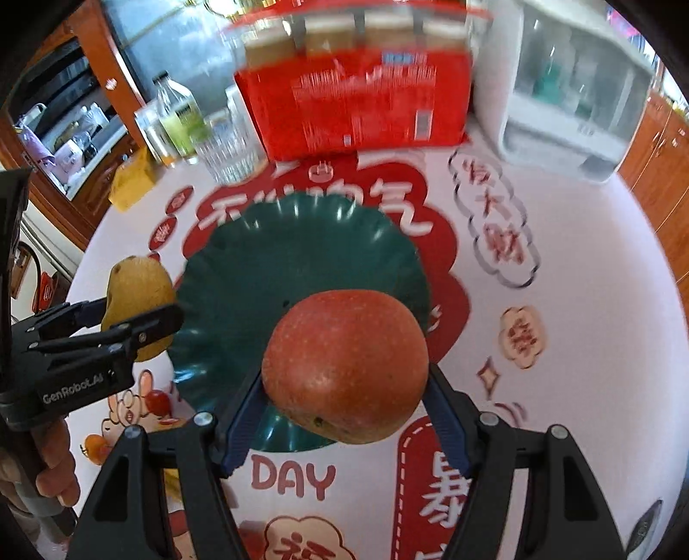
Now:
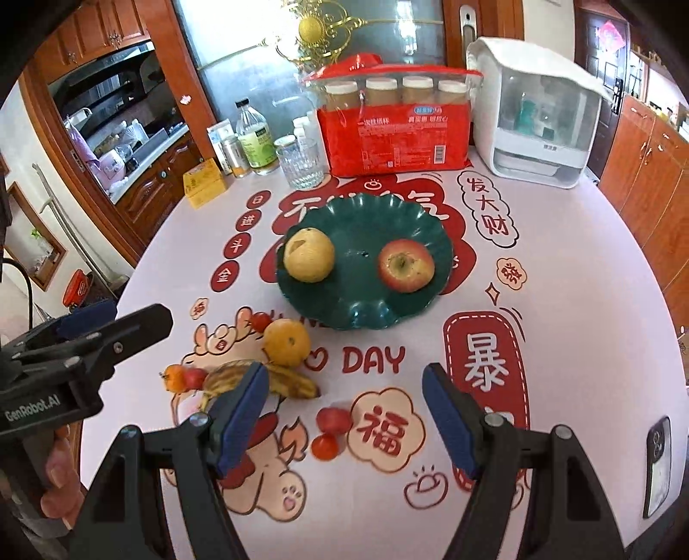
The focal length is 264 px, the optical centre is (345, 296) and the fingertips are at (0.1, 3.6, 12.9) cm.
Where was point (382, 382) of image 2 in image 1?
[302, 508]
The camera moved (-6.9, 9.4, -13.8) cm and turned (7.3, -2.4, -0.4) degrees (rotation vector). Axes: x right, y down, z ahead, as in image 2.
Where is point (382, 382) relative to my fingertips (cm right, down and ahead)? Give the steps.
In image 1: (302, 508)
Lens distortion: too large to triangulate
Estimated depth ≈ 27.3 cm
Right of the camera ≈ 4.0 cm
Down from the camera ≈ 9.3 cm
From the fingertips = (right, down, depth) − fingertips = (4.0, 9.3, 27.3) − (0.1, 3.6, 12.9) = (3.9, 5.7, 14.4) cm
Between the fingers? no
